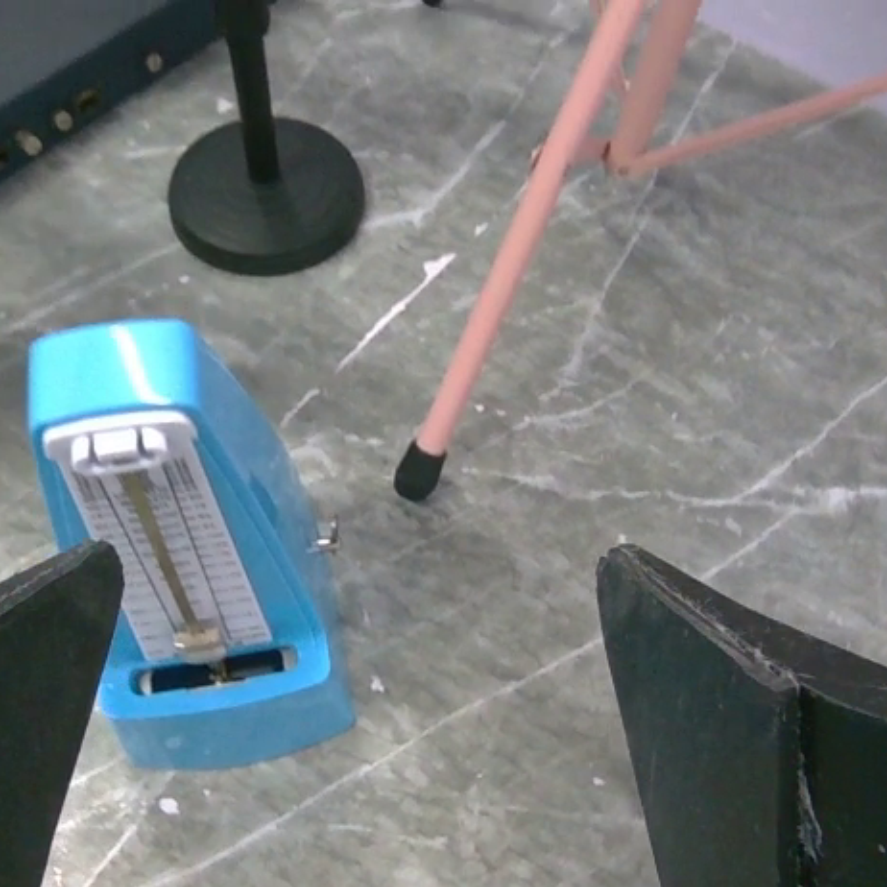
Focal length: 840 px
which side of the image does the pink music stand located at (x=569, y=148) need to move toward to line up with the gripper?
left

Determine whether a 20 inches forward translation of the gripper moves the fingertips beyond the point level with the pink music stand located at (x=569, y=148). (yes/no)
Yes

